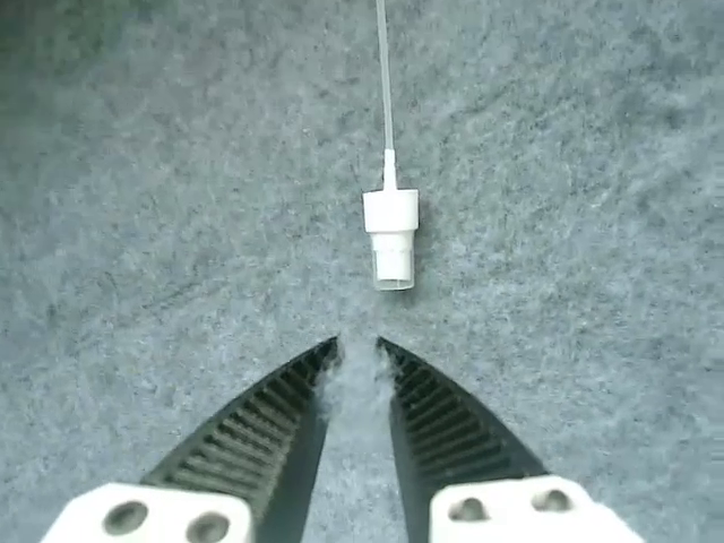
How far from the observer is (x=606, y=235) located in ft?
0.666

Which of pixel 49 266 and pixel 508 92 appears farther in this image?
pixel 49 266

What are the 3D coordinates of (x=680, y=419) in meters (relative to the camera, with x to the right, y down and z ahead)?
(0.125, 0.058, 0.200)

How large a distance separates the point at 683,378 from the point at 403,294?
0.115 meters

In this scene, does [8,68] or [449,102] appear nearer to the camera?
[449,102]

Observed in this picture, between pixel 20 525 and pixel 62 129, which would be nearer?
pixel 62 129

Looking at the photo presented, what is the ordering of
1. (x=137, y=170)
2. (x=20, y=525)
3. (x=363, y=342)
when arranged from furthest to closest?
(x=20, y=525)
(x=137, y=170)
(x=363, y=342)

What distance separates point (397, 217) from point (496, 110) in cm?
6.1

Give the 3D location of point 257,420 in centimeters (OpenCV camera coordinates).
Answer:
(-2.1, 3.0, 10.2)

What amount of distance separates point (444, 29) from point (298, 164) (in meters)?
0.086

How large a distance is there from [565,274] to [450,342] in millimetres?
55

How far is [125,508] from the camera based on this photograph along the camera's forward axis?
75 mm

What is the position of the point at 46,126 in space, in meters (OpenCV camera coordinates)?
(-0.173, -0.080, 0.282)

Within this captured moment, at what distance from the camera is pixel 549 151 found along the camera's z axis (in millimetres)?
207

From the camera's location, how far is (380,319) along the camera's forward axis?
23.2 cm

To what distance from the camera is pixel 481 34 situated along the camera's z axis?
212 mm

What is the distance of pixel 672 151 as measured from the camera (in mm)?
195

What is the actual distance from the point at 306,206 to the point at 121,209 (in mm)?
105

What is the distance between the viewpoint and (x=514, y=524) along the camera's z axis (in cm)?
7.2

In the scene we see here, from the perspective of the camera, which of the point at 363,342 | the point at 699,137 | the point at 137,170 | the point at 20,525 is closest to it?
the point at 699,137

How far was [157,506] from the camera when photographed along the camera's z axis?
7.4 centimetres

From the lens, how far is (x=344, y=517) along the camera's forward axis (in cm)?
24.5

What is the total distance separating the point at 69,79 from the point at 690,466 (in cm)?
34.7
